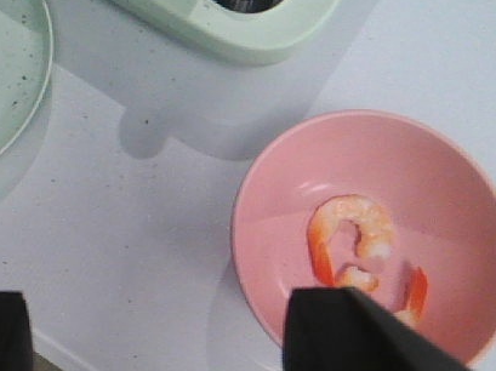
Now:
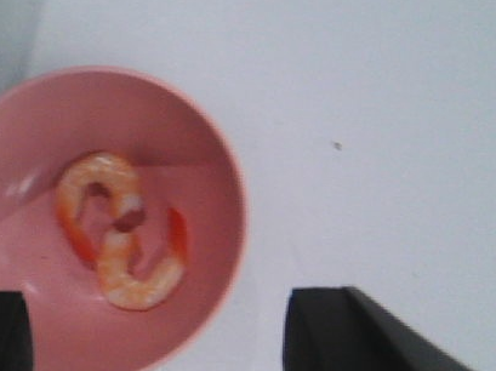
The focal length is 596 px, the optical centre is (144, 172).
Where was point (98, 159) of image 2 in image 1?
[361, 202]
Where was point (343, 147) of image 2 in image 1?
out of view
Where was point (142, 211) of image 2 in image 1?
[387, 262]
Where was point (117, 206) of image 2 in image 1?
[366, 248]
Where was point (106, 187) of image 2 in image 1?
[361, 229]
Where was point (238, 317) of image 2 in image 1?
out of view
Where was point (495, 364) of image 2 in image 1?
out of view
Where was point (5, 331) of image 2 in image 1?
on the gripper
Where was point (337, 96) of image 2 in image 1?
out of view
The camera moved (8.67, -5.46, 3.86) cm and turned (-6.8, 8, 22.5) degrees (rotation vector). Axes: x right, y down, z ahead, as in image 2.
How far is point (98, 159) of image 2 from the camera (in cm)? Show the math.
In image 1: (361, 202)
Lens distortion: small
With the camera's turn undone = (361, 202) rotated by (6.8, -8, -22.5) degrees = (256, 66)
Parallax in x = 256 - 98 = 158 px
Pixels from centre = 256 - 144 = 112 px
Depth = (focal length * move right - pixels from centre * move ahead) / parallax = (596 * 8.67 - 112 * 3.86) / 158 = (5167.32 - 432.32) / 158 = 4735 / 158 = 30.0 cm
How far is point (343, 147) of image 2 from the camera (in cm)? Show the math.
In image 1: out of view, so can't triangulate
Estimated depth ≈ 32.0 cm
